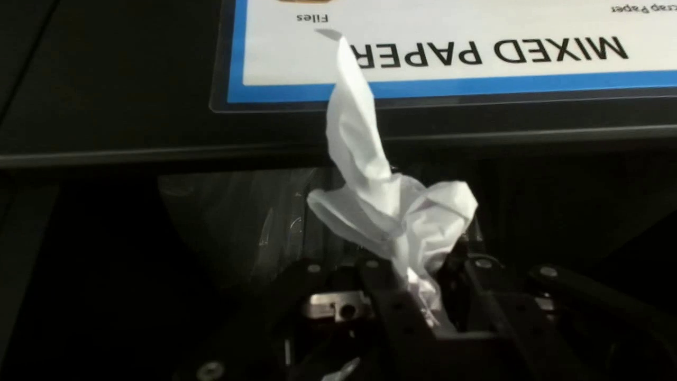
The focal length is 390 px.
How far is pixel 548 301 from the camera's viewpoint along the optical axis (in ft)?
0.377

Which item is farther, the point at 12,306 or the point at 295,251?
the point at 295,251

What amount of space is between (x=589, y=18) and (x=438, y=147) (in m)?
0.135

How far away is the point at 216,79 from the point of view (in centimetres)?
18.9

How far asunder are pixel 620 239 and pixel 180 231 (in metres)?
0.400

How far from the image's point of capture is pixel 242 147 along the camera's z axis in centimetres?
17.2

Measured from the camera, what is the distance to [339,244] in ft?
1.780

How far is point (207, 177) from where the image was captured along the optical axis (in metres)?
0.246

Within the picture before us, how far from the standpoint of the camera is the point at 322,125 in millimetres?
178

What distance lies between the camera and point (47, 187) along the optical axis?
0.181m

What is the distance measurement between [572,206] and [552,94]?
26.7 centimetres

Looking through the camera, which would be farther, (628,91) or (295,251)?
(295,251)

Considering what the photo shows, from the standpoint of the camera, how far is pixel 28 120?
0.173 metres

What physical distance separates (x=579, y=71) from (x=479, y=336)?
0.172 m

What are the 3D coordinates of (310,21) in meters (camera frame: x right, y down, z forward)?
(-0.016, -0.095, 0.214)

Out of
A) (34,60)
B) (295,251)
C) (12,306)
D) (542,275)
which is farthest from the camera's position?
(295,251)

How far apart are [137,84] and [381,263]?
146 mm

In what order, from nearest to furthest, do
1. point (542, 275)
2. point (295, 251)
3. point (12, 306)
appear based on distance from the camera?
point (542, 275) < point (12, 306) < point (295, 251)

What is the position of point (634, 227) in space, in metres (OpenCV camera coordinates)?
(0.272, 0.032, 0.359)

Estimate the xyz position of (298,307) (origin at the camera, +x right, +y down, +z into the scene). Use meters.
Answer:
(-0.011, 0.030, 0.103)

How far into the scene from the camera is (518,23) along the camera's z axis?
220 millimetres

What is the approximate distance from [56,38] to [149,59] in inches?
2.04

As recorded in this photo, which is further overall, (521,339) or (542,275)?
(542,275)
